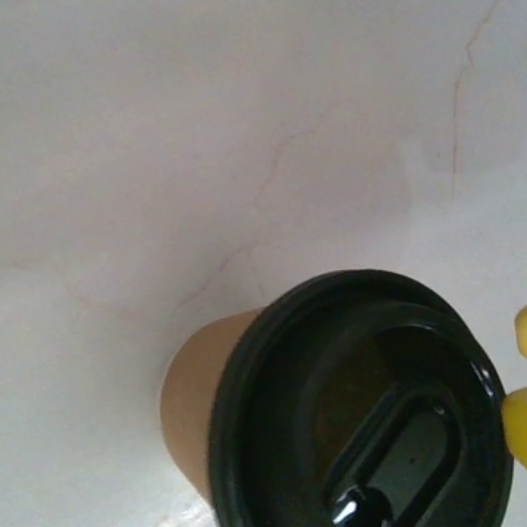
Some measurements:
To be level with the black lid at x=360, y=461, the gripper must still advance 1.0 in.
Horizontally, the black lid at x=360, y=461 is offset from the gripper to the right.
